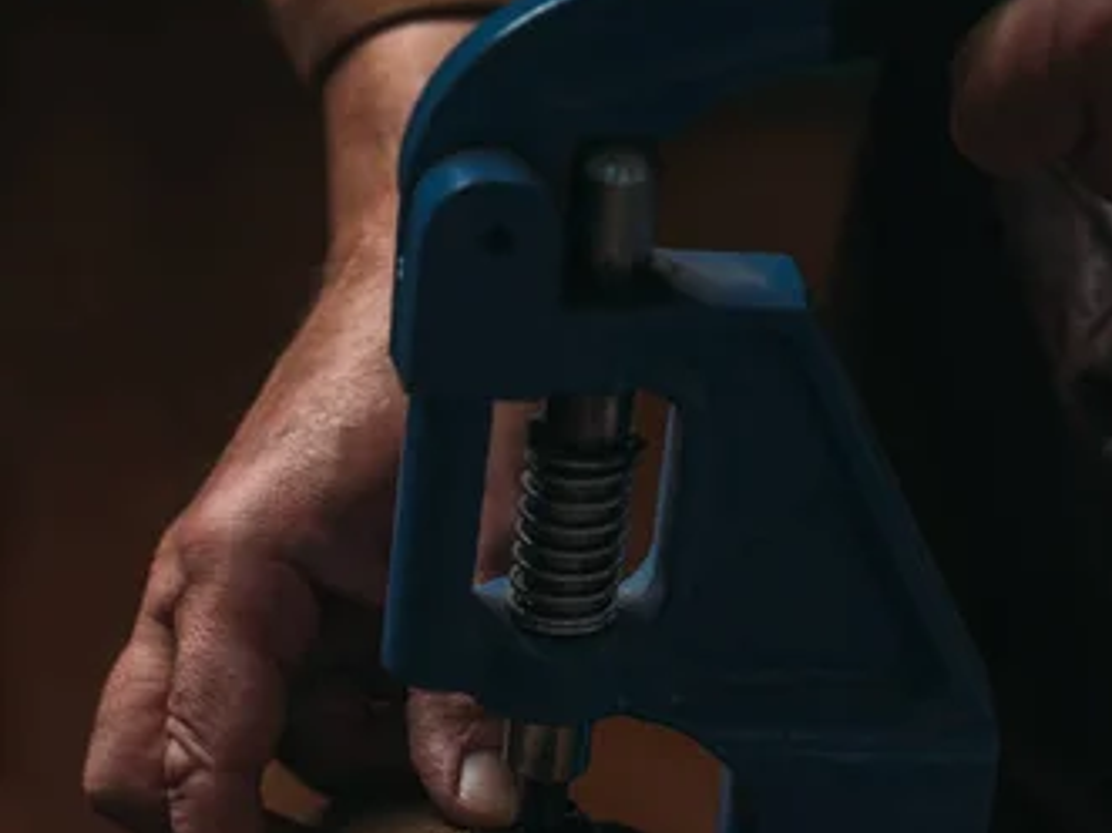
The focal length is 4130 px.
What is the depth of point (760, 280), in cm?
82.6
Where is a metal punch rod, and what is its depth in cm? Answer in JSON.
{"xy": [579, 478], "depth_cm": 81.1}
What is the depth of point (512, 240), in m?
0.78
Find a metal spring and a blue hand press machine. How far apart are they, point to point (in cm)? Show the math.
Metal spring: at (572, 535), depth ≈ 81.7 cm
Blue hand press machine: at (730, 602), depth ≈ 83.9 cm
Difference across the image ≈ 3.4 cm
Depth difference = 83.9 − 81.7 = 2.2 cm
Distance = √(difference across the image² + depth difference²) = √(3.4² + 2.2²) = 4.0 cm
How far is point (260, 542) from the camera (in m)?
0.94
